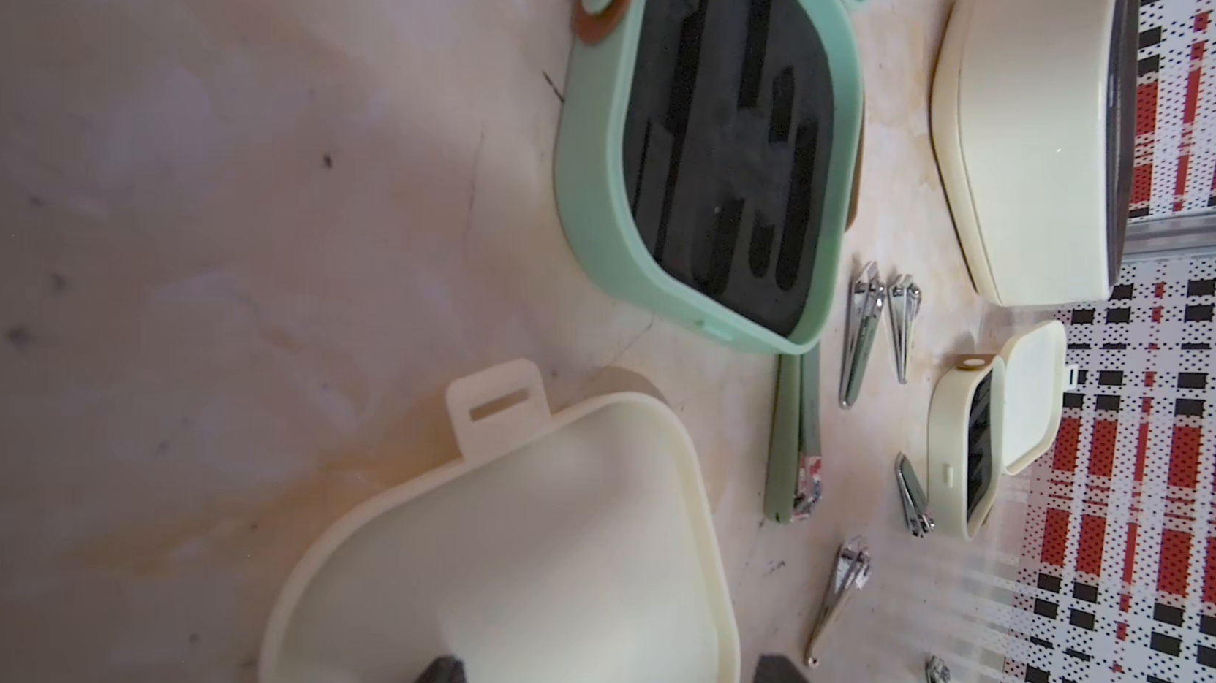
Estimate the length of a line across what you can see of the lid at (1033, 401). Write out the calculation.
Actual span ≈ 11.2 cm
Opposite edges: (1033, 329), (1033, 462)
Apparent span = 462 - 329 = 133 px
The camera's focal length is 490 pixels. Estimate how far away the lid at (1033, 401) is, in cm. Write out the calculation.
Distance = focal length × actual span / apparent span = 490 × 11.2 / 133 = 41.3 cm
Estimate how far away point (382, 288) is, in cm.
8.9
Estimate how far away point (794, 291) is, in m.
0.163
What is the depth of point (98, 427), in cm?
6.6
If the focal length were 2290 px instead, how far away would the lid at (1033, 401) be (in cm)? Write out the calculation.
Distance = focal length × actual span / apparent span = 2290 × 11.2 / 133 = 192.8 cm
